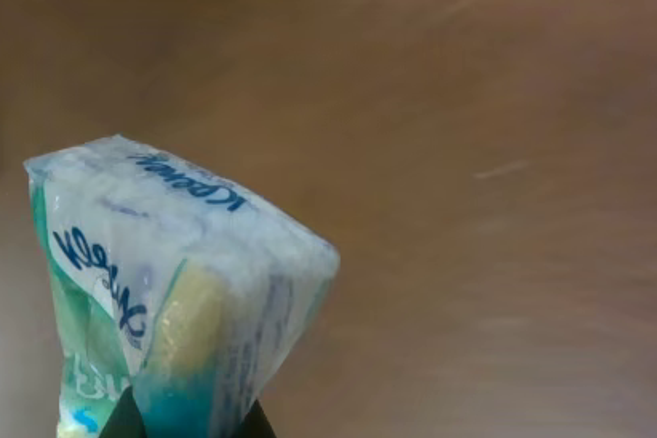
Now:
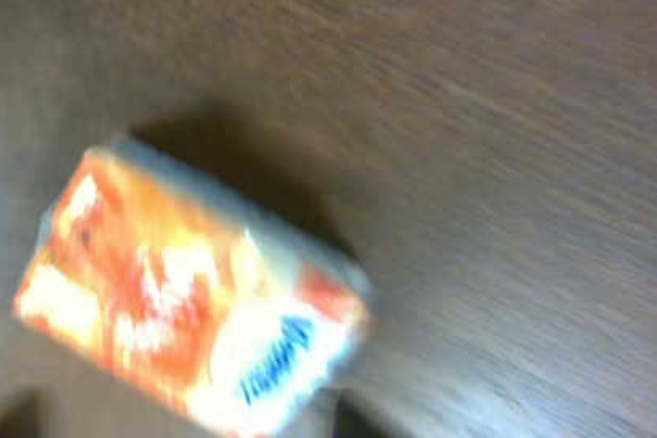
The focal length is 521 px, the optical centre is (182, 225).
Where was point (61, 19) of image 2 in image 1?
out of view
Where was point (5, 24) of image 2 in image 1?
out of view
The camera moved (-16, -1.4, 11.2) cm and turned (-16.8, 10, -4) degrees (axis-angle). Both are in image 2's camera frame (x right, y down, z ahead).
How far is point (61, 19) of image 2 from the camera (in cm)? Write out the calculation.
Same point in image 1: out of view, so can't triangulate
Estimated depth ≈ 13.3 cm
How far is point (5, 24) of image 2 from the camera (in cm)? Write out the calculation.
Same point in image 1: out of view, so can't triangulate
Estimated depth ≈ 13.6 cm
